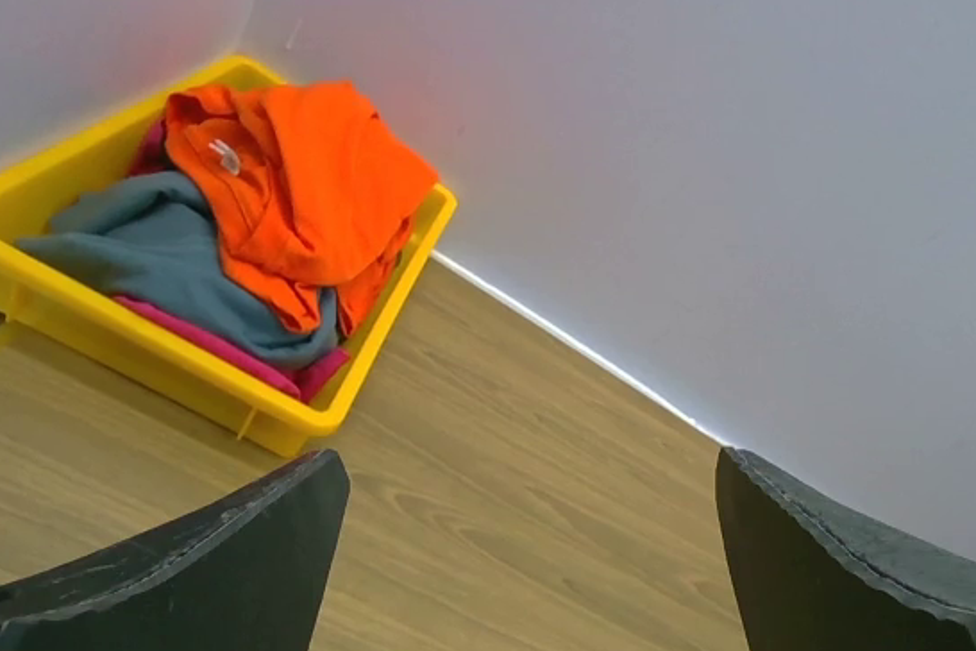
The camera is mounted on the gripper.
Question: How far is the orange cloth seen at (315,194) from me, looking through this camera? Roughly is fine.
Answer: 48 centimetres

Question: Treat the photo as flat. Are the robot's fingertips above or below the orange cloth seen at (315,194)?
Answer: Below

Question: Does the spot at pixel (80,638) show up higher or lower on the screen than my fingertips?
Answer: Lower

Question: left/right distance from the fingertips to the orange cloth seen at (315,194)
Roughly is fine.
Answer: Left 16 centimetres

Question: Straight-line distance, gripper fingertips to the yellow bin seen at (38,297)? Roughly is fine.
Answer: 40 centimetres

